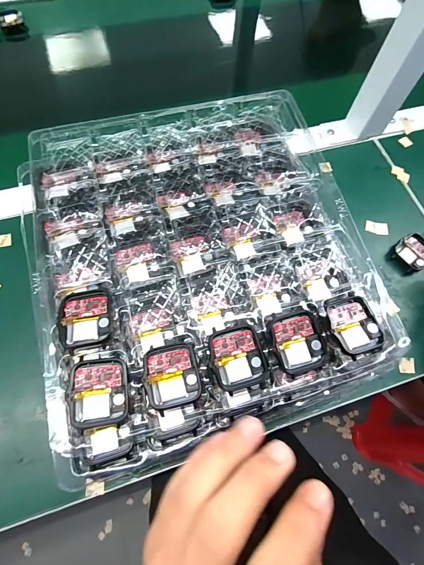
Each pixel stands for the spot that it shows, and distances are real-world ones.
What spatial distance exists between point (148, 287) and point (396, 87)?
14.54 inches

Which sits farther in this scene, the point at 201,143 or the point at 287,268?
the point at 201,143

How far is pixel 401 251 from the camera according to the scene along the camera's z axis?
35.3 cm

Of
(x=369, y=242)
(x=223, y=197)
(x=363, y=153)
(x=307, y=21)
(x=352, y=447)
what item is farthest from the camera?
(x=307, y=21)

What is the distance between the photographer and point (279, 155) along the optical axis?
0.30 meters

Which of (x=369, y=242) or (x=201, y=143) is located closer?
(x=201, y=143)

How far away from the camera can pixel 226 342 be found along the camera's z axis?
22.2 cm

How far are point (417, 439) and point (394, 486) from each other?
0.22 metres

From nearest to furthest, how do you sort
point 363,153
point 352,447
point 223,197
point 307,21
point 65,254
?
point 65,254 → point 223,197 → point 363,153 → point 352,447 → point 307,21

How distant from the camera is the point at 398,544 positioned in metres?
0.85

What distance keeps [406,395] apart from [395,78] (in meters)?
0.77

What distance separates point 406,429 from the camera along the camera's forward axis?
2.695ft

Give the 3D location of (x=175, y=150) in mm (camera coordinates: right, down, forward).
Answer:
(-36, -129, 295)

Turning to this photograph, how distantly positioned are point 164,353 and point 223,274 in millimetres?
78

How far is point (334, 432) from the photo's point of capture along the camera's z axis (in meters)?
0.94

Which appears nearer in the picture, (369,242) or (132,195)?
(132,195)

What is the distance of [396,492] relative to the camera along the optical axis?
902 mm

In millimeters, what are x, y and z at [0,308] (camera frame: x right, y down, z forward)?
(-244, 29, 350)

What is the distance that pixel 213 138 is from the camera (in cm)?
30.3

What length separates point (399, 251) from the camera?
352mm

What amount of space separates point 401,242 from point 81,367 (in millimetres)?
356

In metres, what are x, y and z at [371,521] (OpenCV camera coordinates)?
(0.454, 0.681, 0.863)

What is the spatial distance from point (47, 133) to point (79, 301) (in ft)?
0.59
